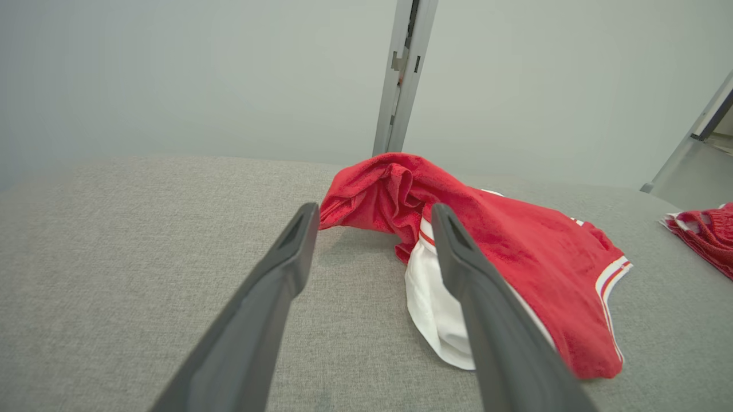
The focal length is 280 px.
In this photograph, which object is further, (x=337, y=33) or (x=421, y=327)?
(x=337, y=33)

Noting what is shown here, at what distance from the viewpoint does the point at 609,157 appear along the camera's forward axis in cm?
85.4

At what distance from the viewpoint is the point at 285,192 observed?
32.9cm

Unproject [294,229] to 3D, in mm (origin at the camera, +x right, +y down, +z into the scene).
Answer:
(-23, 11, 89)

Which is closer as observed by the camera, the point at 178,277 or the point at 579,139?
the point at 178,277

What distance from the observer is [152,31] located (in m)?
0.512

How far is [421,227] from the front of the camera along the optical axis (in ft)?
0.738

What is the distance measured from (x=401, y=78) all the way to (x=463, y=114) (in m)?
0.187

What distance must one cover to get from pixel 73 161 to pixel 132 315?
297 mm

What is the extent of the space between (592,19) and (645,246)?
56.8 cm

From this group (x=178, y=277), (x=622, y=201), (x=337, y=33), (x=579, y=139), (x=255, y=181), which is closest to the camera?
(x=178, y=277)

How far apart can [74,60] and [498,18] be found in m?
0.875

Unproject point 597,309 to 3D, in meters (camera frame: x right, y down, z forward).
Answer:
(0.178, 0.088, 0.208)

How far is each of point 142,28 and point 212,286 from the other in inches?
22.77

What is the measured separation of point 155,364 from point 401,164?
21.1cm

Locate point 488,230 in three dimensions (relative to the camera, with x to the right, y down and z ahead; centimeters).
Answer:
(8.8, 2.5, 20.1)

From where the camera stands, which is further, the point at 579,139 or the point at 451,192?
the point at 579,139

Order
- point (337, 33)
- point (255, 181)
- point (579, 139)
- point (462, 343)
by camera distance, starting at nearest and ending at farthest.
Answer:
point (462, 343) < point (255, 181) < point (337, 33) < point (579, 139)

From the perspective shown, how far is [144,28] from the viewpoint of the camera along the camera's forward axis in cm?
50.8

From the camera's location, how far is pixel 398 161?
0.716 feet

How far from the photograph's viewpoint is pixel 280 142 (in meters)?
0.674

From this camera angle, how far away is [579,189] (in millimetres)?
483

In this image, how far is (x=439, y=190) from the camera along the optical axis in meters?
0.216
